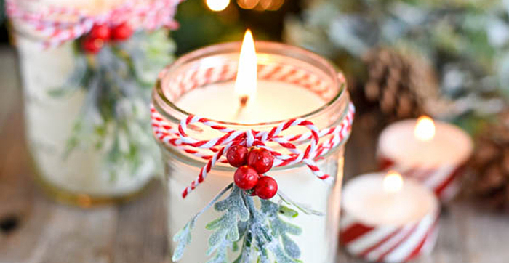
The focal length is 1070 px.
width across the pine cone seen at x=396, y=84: 4.5 centimetres
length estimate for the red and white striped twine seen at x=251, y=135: 7.2 centimetres
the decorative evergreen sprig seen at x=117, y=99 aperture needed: 4.5 centimetres
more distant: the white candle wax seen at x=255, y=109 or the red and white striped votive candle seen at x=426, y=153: the red and white striped votive candle
